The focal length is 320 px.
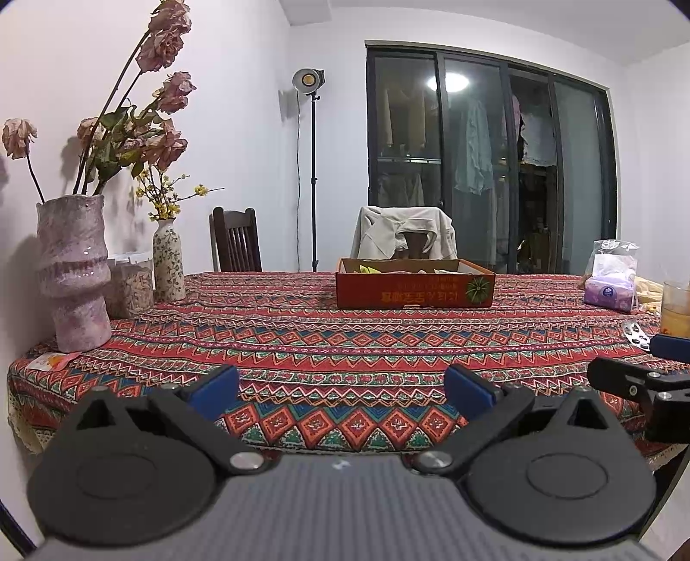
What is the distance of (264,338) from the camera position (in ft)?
1.556

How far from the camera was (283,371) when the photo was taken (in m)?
0.371

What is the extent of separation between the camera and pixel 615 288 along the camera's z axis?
54.8cm

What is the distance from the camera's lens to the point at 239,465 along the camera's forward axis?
0.186 ft

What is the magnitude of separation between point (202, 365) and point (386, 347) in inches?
9.78

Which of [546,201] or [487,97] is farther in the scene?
[546,201]

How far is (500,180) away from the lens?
2.549 meters

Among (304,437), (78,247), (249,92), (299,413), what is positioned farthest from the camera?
(249,92)

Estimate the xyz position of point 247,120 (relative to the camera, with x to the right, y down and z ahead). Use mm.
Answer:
(-468, -825, 1384)

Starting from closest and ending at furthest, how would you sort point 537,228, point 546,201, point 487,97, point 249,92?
point 249,92 → point 487,97 → point 546,201 → point 537,228

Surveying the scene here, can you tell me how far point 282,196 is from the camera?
1.957 meters

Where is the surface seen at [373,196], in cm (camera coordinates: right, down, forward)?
(22.6, -67.0, 227.0)

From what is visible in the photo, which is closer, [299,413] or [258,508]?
[258,508]

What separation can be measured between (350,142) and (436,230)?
99.8cm

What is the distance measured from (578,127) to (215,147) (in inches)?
113.85

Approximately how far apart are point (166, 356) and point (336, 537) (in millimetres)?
431

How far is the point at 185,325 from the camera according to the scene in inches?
20.02

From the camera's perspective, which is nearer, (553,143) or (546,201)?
(553,143)

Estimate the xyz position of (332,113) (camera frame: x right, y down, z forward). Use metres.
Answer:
(-0.073, -1.254, 2.067)

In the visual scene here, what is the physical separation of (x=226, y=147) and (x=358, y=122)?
122.7cm

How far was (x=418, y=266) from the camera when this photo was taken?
2.716 feet

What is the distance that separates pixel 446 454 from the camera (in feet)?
0.201

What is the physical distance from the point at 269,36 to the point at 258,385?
2.107 m
